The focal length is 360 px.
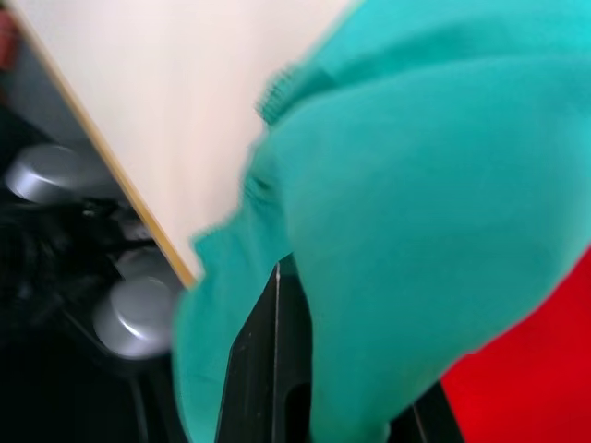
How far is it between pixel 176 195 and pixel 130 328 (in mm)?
176

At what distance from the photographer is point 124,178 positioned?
281 millimetres

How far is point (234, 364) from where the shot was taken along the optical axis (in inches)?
2.61

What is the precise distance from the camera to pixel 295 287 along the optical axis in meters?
0.073

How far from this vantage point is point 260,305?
72mm

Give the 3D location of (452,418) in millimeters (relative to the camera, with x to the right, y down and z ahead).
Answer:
(26, 34, 61)

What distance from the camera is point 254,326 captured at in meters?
0.069

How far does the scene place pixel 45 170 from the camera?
1.540 feet

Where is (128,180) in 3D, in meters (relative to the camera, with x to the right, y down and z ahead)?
(-0.130, -0.030, 0.279)

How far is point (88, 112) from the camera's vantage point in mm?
305

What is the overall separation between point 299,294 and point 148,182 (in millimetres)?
235

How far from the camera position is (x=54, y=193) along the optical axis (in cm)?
47.1

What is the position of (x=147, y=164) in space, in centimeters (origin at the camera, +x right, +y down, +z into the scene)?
(-11.5, -4.1, 27.8)

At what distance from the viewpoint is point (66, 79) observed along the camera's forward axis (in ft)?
1.043
